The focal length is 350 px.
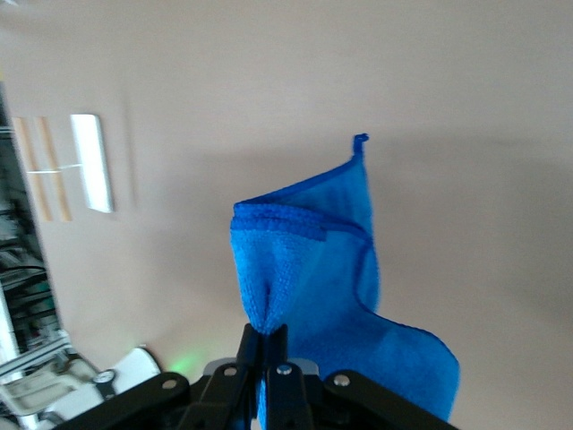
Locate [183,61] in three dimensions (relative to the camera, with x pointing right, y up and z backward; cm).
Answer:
(-17.8, 26.3, -58.5)

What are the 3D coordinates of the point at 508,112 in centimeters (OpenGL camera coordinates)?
(22.1, 10.5, -34.5)

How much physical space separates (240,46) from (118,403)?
0.52m

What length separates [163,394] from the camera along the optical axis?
0.341ft

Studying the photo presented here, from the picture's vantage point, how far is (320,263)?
0.529 ft

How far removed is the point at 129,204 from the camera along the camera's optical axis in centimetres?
79.6

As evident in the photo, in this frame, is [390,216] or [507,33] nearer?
[507,33]

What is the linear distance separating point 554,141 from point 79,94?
0.93 m

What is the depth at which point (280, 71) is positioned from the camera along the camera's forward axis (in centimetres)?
48.4

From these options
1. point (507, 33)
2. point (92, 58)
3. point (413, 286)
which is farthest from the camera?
point (92, 58)

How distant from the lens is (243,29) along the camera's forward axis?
0.50 metres

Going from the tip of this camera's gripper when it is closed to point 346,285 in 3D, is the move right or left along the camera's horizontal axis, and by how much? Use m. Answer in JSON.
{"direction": "right", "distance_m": 0.040}

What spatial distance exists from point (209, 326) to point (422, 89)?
58.0 centimetres

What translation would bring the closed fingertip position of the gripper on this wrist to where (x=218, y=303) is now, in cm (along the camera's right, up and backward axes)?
(-12.5, -10.9, -50.9)

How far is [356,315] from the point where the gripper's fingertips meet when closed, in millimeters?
47

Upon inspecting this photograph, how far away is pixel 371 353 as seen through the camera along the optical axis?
0.16m

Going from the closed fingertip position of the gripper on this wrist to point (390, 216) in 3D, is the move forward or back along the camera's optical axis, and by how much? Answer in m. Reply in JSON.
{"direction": "forward", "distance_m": 0.279}

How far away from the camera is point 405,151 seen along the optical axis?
416mm

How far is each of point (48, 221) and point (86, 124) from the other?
50.3 cm

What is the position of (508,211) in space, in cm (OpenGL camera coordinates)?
(23.3, 0.5, -36.4)

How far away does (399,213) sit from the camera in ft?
1.43

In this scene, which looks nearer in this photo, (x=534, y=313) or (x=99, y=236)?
(x=534, y=313)

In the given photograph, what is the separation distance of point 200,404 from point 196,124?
1.863 ft

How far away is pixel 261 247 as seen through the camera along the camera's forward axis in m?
0.15

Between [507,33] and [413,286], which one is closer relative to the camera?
[507,33]

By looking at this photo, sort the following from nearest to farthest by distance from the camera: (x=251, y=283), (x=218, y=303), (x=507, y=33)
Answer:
(x=251, y=283), (x=507, y=33), (x=218, y=303)

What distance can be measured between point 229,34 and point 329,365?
1.666 feet
